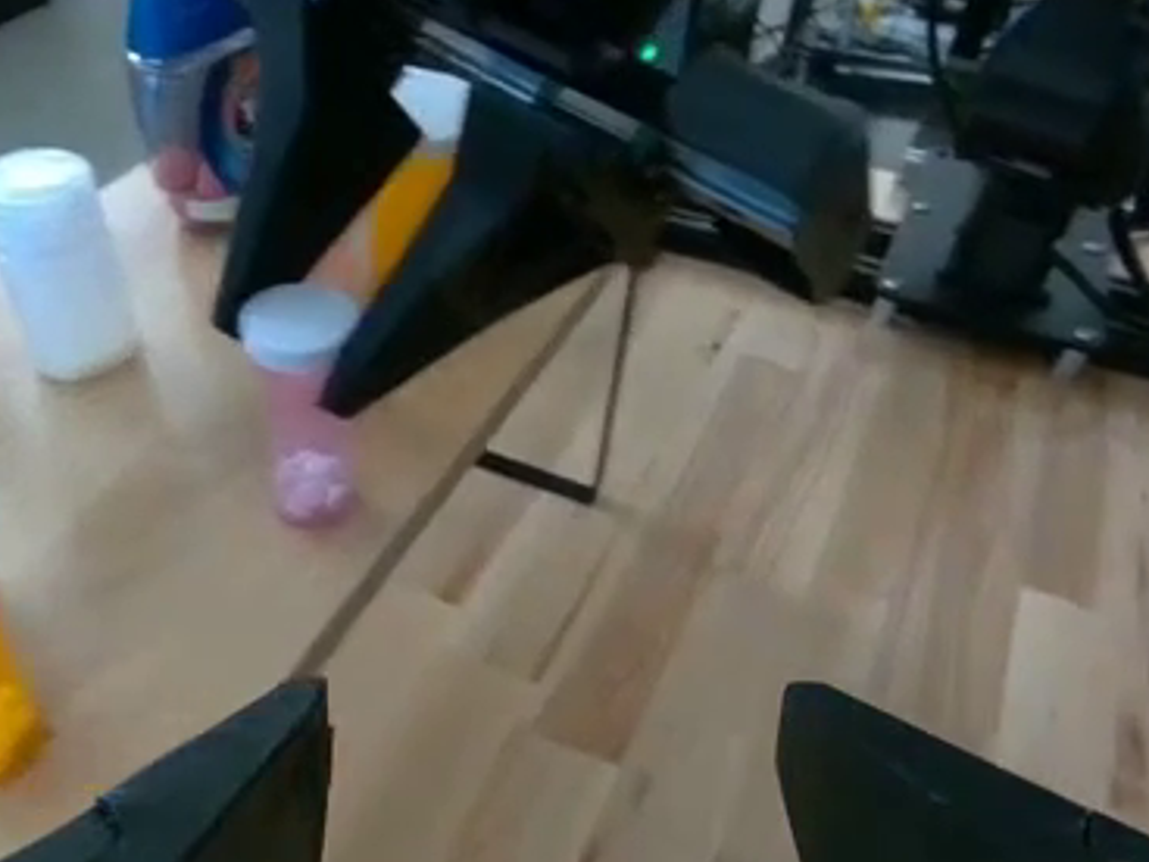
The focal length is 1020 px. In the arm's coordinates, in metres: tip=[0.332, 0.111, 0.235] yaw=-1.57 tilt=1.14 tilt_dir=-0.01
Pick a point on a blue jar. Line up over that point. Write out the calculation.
Blue jar: pixel (195, 98)
Spot straight below the gripper: below the image
Offset right in the image ≈ -0.104 m
Offset up in the image ≈ 0.278 m
Image right, in the arm's axes = (cos(yaw), sin(yaw)) = (cos(-1.57), sin(-1.57)) = (0.001, -1.000)
Image up, in the arm's axes = (-sin(yaw), cos(yaw)) = (1.000, 0.001)
Move = offset right * image right + offset up * image up = -0.104 * (0.001, -1.000) + 0.278 * (1.000, 0.001) = (0.278, 0.104) m
New position = tip + move = (0.332, 0.111) + (0.278, 0.104) = (0.610, 0.215) m
Distance to move = sqrt(0.278^2 + 0.104^2) = 0.297 m
Already lined up (within 0.02 m)? 0.297 >= 0.02, so no
